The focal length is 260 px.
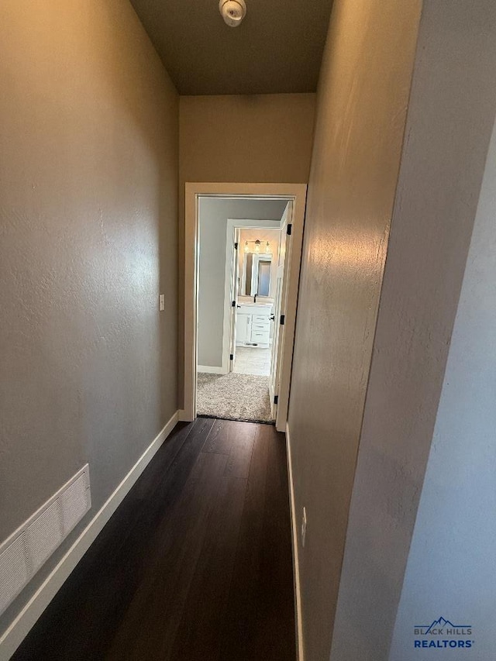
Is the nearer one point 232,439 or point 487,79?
point 487,79

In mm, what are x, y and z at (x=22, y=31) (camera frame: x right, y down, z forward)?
(-744, -988, 875)

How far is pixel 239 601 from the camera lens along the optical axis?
1166 mm

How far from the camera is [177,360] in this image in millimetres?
2457

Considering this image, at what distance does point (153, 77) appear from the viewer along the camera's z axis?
1.70m

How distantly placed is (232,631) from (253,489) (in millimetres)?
751

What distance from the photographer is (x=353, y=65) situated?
861mm

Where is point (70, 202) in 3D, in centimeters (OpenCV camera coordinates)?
(-75, -54, 112)

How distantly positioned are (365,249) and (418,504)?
55 centimetres

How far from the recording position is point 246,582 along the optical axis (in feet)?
4.08

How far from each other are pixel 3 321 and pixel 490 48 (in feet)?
4.41

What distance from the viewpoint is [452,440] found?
55 cm

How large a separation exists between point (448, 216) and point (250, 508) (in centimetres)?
179

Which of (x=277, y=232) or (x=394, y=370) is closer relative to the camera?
(x=394, y=370)

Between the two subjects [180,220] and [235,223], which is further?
[235,223]

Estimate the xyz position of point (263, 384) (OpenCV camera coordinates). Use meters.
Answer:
(0.20, 0.73, 3.58)

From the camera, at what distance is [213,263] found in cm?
360

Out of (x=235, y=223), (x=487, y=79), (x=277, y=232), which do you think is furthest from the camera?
(x=277, y=232)

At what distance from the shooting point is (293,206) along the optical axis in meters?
2.16

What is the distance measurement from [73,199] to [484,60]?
4.37 feet

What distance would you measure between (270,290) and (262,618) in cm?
464

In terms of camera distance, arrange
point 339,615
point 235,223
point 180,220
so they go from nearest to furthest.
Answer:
point 339,615 → point 180,220 → point 235,223

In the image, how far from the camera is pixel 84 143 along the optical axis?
3.88 feet
